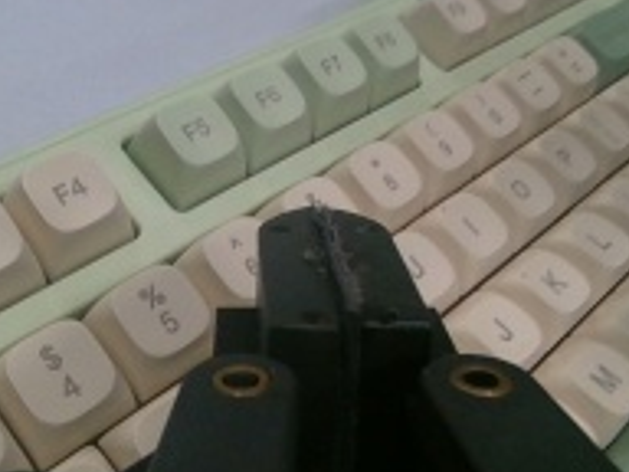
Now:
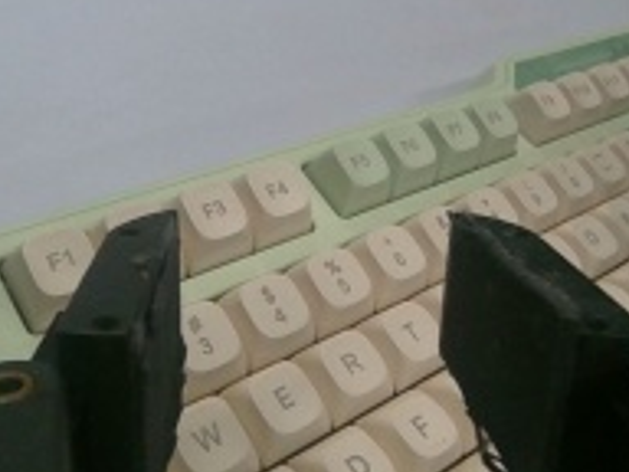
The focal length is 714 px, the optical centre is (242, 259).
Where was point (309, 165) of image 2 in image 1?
[131, 142]
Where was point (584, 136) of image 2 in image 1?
[509, 48]
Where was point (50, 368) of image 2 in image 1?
on the gripper
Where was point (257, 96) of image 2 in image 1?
[98, 42]
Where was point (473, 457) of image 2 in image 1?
out of view
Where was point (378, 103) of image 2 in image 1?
[257, 32]
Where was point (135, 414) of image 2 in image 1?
on the gripper
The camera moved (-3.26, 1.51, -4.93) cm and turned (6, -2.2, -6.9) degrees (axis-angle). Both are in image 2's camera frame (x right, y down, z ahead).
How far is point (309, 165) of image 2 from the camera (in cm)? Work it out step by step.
Same point in image 1: (131, 142)
Lens distortion: small
With the camera's turn undone = (131, 142) rotated by (-6, 2.2, 6.9) degrees = (170, 207)
Parallax in x = 170 − 309 = -139 px
Pixels from centre = 170 − 242 = -72 px
Depth = (focal length × move right − pixels from centre × move ahead) ÷ parallax = (714 × (-3.26) − (-72) × (-4.93)) ÷ (-139) = (-2327.64 − 354.96) ÷ (-139) = -2682.6 ÷ (-139) = 19.3 cm
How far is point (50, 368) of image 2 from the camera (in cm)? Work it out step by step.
Same point in image 1: it moves with the camera, so can't triangulate
Estimated depth ≈ 7.6 cm
